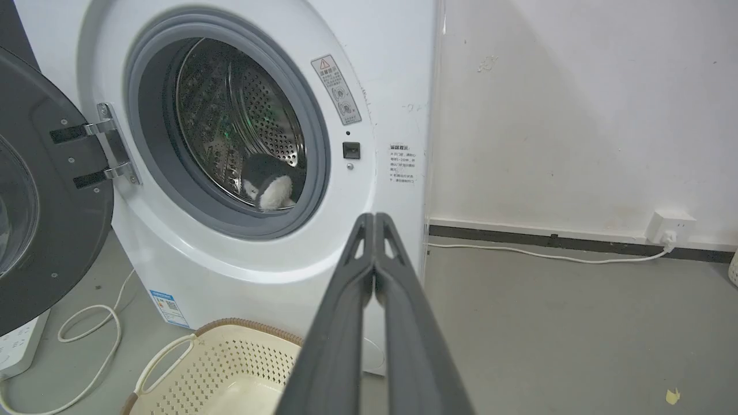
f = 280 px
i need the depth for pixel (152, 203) 518 mm, roughly.
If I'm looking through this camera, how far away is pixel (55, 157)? Depth: 398 mm.
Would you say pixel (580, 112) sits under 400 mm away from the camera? nope
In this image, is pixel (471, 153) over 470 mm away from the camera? yep
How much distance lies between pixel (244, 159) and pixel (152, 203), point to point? Roughly 186 mm.
